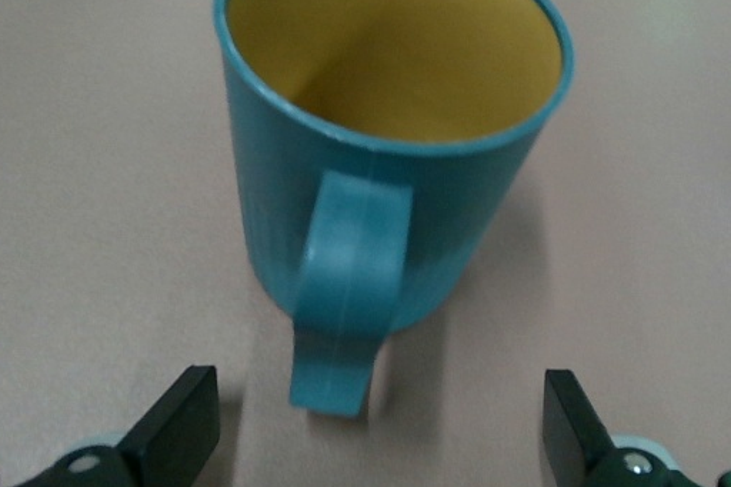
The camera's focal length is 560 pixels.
Q: Measuring distance in pixels from the image's bottom edge, which of the handle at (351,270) or the cup is closer?
A: The handle
Q: If the handle is ranked as more distant from the camera than the cup, is that ranking wrong or correct?
A: Wrong
Q: Compared with the cup, does the handle need the focus ring turned more toward infinity?
A: No
